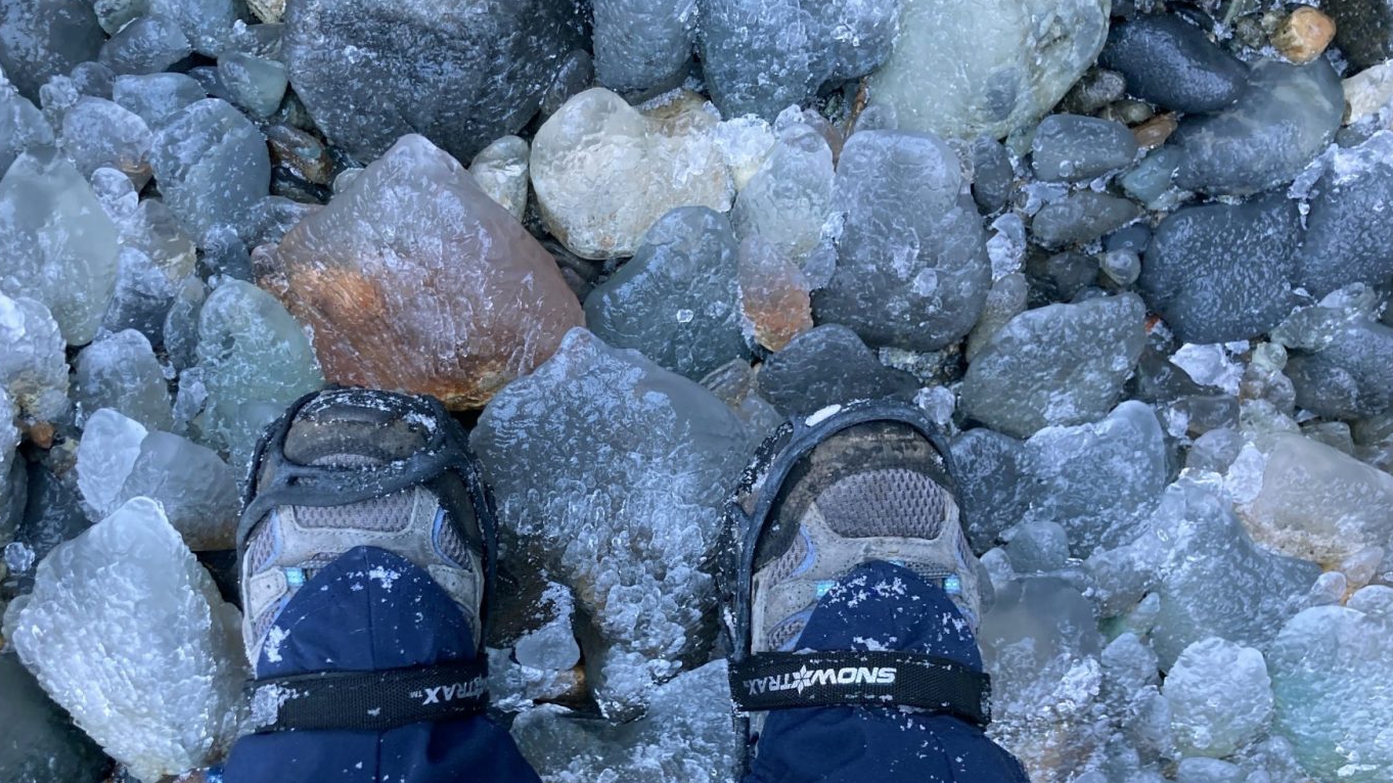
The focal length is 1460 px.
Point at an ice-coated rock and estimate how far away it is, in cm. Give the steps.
Pixel: (615, 500)
Endpoints: (575, 333), (664, 677)
Span in the image = √((664 - 575)² + (677 - 333)²) = 355 px
Physical span ≈ 16.7 cm
Distance = focal length · physical span / span in the image = 1460 · 16.7 / 355 = 68.7 cm
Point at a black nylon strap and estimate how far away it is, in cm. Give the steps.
Pixel: (861, 682)
Endpoints: (730, 675), (989, 688)
Span in the image = √((989 - 730)² + (688 - 675)²) = 259 px
Physical span ≈ 10.8 cm
Distance = focal length · physical span / span in the image = 1460 · 10.8 / 259 = 60.9 cm
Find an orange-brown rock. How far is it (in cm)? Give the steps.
Pixel: (421, 282)
Endpoints: (287, 233), (566, 331)
Span in the image = √((566 - 287)² + (331 - 233)²) = 296 px
Physical span ≈ 13.8 cm
Distance = focal length · physical span / span in the image = 1460 · 13.8 / 296 = 68.1 cm
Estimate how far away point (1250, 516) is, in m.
0.717
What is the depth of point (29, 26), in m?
0.722
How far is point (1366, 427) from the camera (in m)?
0.753
